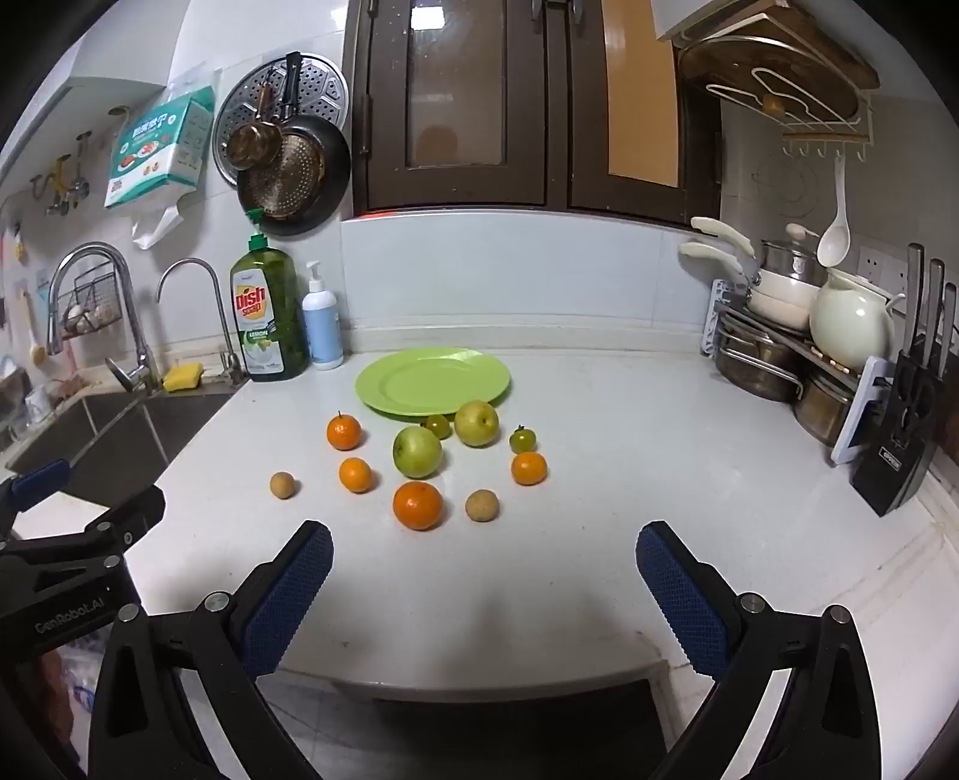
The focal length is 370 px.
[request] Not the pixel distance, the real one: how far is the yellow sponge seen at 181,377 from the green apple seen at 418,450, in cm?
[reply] about 62.5 centimeters
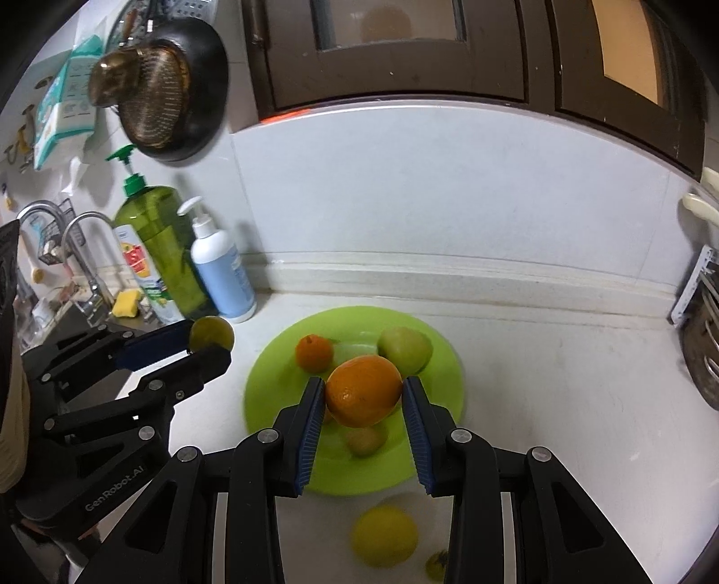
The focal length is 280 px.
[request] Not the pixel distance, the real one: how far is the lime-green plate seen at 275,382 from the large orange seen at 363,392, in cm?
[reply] about 20.4 centimeters
